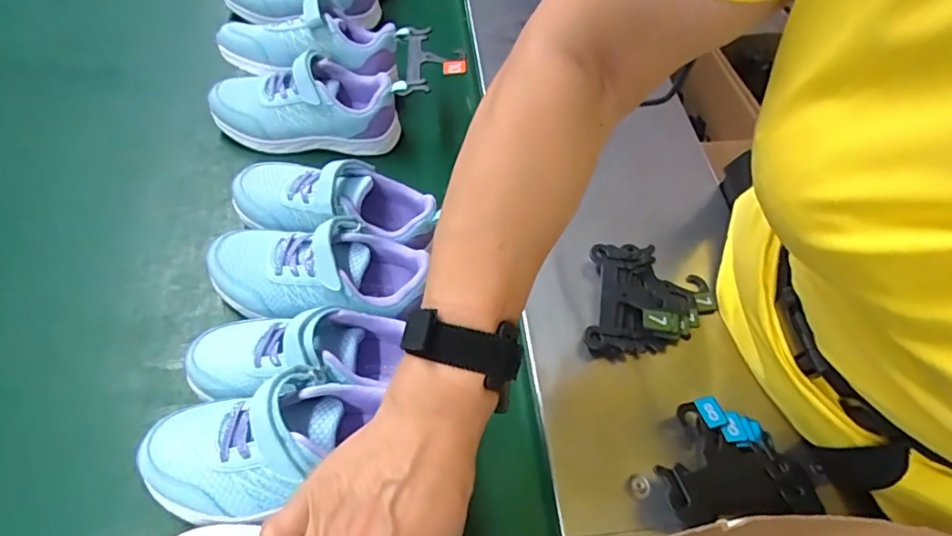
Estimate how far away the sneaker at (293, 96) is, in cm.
55.4
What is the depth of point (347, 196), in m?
0.440
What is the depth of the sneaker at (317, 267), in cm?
44.0
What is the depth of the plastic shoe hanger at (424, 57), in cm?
56.5
